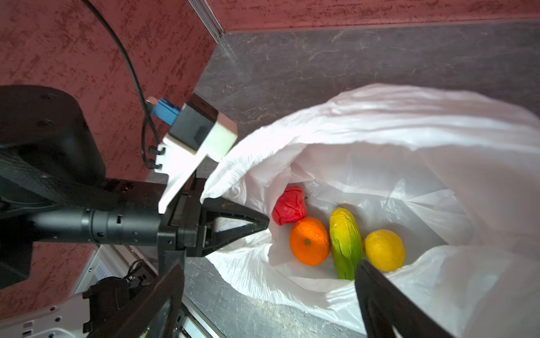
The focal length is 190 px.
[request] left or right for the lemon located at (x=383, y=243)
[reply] Right, as far as I can tell.
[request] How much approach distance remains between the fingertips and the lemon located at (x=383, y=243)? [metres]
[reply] Estimated 0.136 m.
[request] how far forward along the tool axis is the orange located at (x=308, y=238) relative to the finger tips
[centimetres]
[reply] Around 16.6 cm forward.
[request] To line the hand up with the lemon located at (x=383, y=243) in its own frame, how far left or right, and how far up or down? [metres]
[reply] Move the gripper 0.166 m right and 0.126 m down.
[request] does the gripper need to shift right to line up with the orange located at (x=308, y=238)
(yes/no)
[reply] yes
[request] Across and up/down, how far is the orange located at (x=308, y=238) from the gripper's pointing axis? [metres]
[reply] Go 0.066 m right and 0.149 m down.
